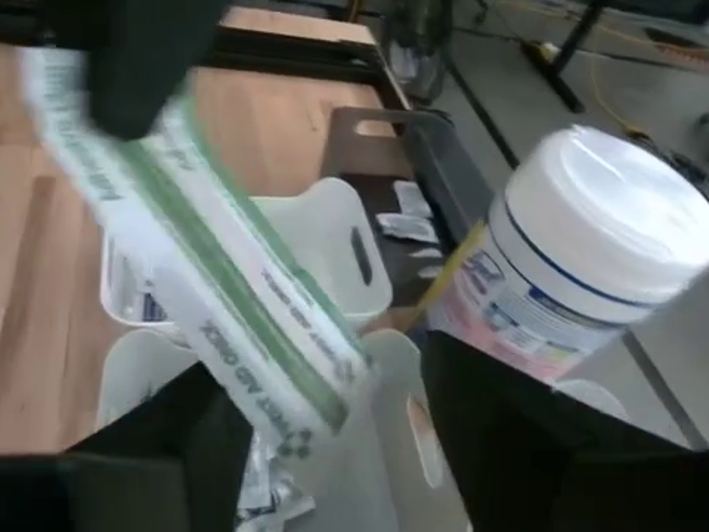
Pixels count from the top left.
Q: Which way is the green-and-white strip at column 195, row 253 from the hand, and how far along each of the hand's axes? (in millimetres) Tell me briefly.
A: 29 millimetres left, 29 millimetres up and 19 millimetres back to get there.
